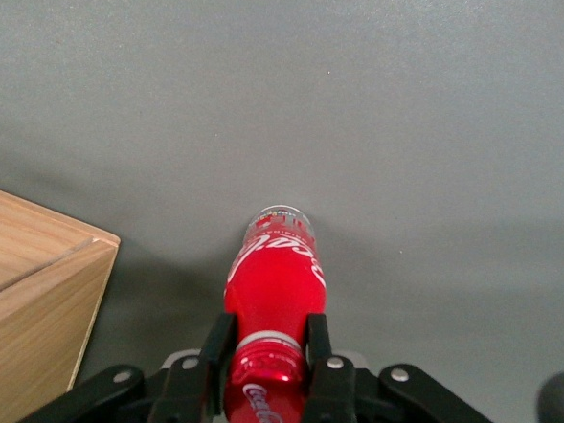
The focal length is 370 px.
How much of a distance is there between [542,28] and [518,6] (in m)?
0.024

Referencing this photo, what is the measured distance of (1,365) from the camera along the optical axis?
0.569ft

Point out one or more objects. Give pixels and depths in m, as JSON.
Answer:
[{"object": "coke bottle", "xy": [274, 283], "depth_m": 0.167}]

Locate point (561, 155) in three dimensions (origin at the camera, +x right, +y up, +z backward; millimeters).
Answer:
(215, 43, -276)

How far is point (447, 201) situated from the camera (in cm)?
28.4

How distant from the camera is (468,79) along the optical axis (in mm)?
263

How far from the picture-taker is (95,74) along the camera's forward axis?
26.2 cm

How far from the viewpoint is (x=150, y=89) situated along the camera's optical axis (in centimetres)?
26.4

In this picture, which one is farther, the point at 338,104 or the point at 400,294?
the point at 400,294

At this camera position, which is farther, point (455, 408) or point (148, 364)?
point (148, 364)

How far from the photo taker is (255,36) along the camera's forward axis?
0.256 metres

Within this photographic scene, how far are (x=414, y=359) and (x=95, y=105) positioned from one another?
32.5 centimetres

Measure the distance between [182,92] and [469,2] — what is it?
0.212 meters

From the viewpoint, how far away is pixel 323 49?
0.848 feet

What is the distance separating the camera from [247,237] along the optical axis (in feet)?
0.786

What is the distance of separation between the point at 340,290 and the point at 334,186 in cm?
8.6

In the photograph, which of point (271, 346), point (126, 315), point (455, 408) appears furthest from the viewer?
point (126, 315)

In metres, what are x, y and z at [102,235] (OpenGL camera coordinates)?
(-0.132, -0.018, -0.273)
